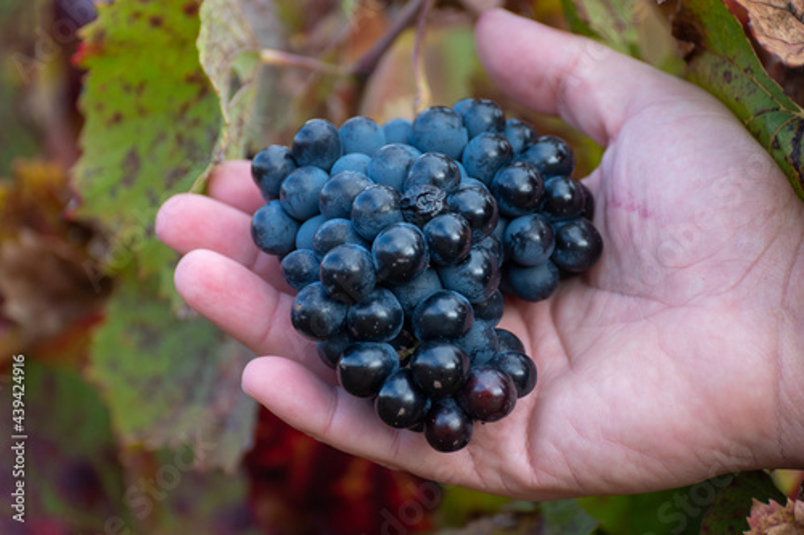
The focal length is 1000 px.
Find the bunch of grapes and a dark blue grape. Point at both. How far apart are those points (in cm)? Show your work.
Bunch of grapes: at (425, 256), depth ≈ 26.7 cm
Dark blue grape: at (401, 400), depth ≈ 26.0 cm
Offset across the image ≈ 3.8 cm
Depth offset = 26.7 - 26.0 = 0.7 cm
Total distance = √(offset across the image² + depth offset²) = √(3.8² + 0.7²) = 3.9 cm
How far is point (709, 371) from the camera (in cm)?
27.7
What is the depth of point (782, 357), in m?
0.273
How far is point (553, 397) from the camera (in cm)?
29.0
